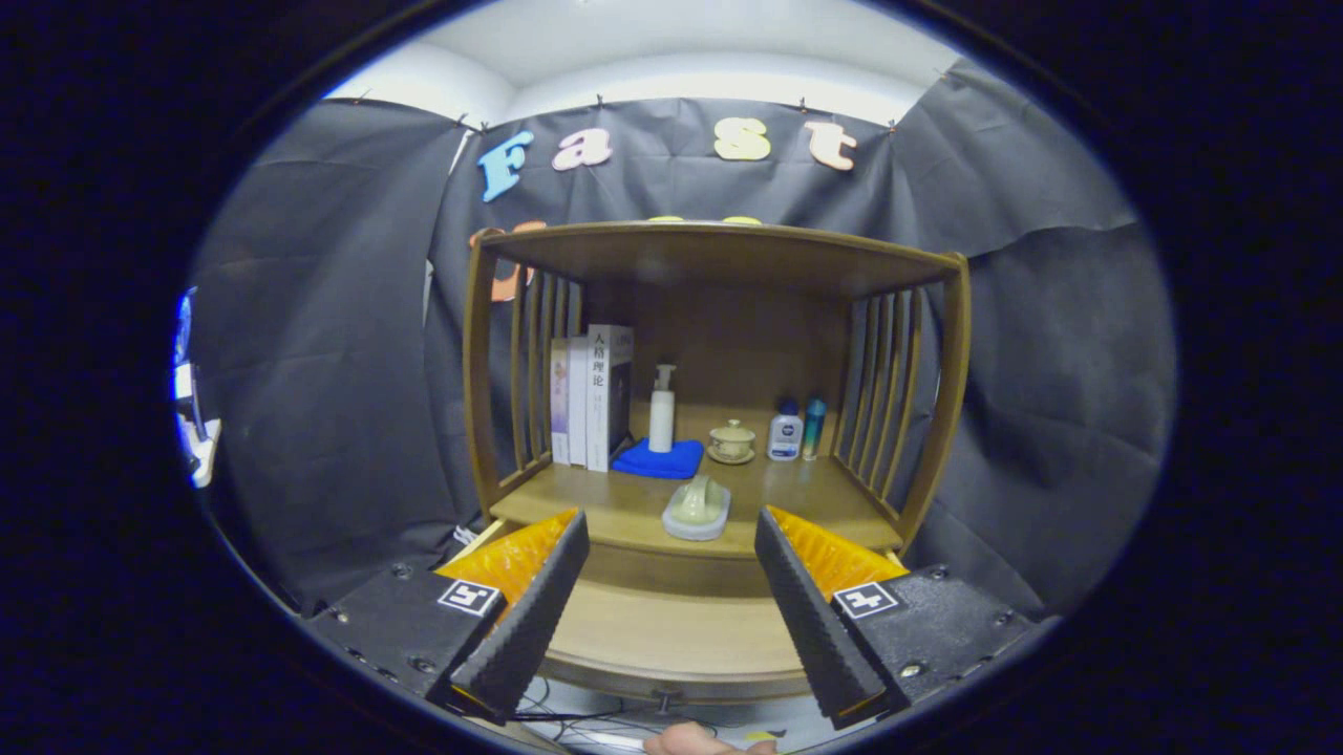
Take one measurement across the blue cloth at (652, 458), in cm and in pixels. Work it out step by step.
True span ≈ 14.2 cm
Endpoints: (618, 457), (700, 460)
Span in pixels = √((700 − 618)² + (460 − 457)²) = 82 px
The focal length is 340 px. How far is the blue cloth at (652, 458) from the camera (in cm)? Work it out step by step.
Depth = focal length × true span ÷ span in pixels = 340 × 14.2 ÷ 82 = 58.9 cm
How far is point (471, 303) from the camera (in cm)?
31.3
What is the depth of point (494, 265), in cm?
34.3
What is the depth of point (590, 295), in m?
0.65
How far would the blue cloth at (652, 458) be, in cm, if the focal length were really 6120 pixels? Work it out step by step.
Depth = focal length × true span ÷ span in pixels = 6120 × 14.2 ÷ 82 = 1059.8 cm
